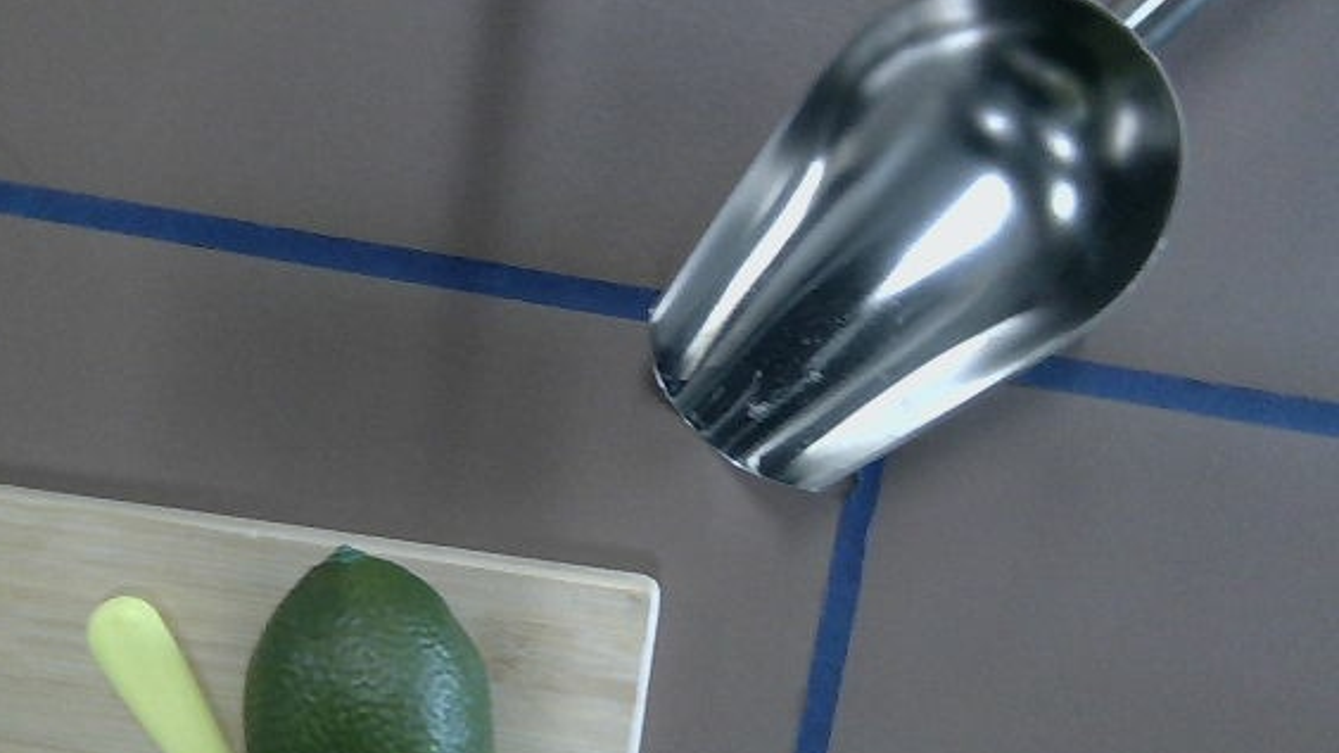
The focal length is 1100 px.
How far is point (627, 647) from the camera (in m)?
0.320
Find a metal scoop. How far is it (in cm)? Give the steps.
Pixel: (962, 195)
Opposite edges: (875, 24), (1141, 268)
Apparent span = √((1141 - 875)² + (268 - 24)²) = 361 px
True span ≈ 9.3 cm
Depth = focal length × true span / apparent span = 1100 × 9.3 / 361 = 28.3 cm
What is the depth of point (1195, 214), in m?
0.318
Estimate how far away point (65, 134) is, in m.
0.336
